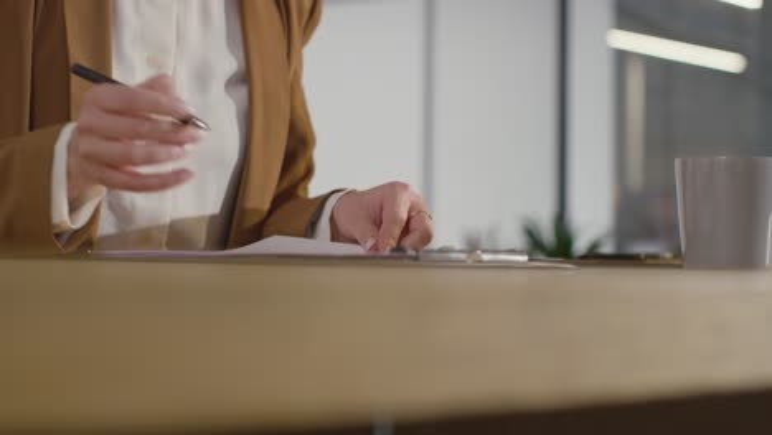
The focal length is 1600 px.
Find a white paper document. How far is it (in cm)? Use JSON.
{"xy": [258, 249], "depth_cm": 143.1}
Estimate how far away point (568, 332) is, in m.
0.815
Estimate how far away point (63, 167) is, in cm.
141.9
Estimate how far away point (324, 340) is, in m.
0.763
